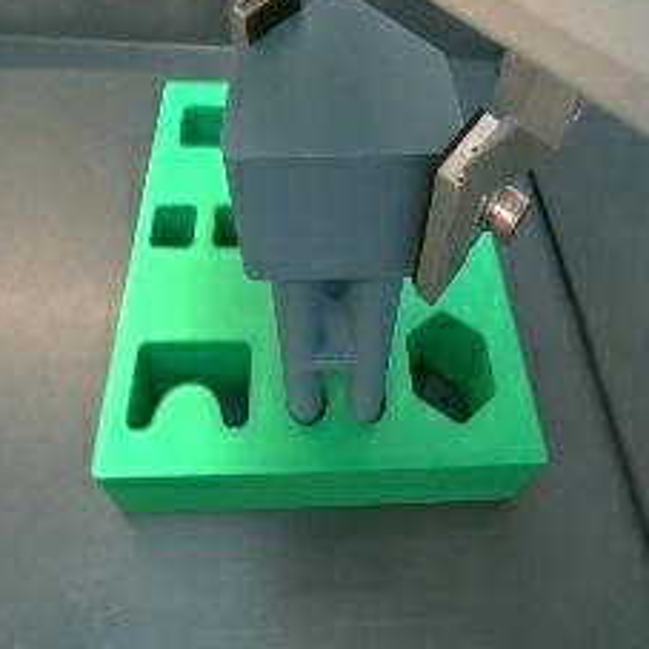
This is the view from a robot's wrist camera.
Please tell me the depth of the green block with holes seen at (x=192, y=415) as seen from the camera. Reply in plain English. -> Seen from the camera, the green block with holes seen at (x=192, y=415) lies at a depth of 9.0 inches.
